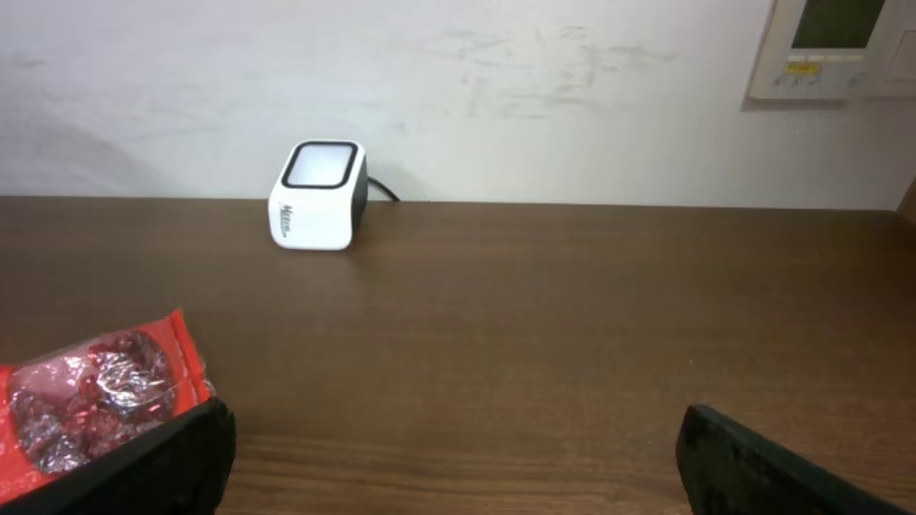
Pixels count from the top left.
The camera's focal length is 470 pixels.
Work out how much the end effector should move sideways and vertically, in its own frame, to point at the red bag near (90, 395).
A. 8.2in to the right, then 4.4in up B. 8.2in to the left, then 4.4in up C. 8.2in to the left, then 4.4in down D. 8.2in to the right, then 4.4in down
C. 8.2in to the left, then 4.4in down
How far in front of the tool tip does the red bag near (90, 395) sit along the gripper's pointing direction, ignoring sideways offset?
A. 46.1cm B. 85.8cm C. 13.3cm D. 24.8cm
C. 13.3cm
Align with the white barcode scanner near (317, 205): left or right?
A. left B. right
A. left
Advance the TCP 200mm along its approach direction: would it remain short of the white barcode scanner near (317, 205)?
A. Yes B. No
A. Yes
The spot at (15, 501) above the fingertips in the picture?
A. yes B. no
B. no
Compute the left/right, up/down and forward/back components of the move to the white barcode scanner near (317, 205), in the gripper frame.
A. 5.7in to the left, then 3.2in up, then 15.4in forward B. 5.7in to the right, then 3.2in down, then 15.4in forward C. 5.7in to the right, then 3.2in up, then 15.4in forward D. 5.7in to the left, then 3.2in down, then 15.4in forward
D. 5.7in to the left, then 3.2in down, then 15.4in forward
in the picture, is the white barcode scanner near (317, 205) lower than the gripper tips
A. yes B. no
B. no
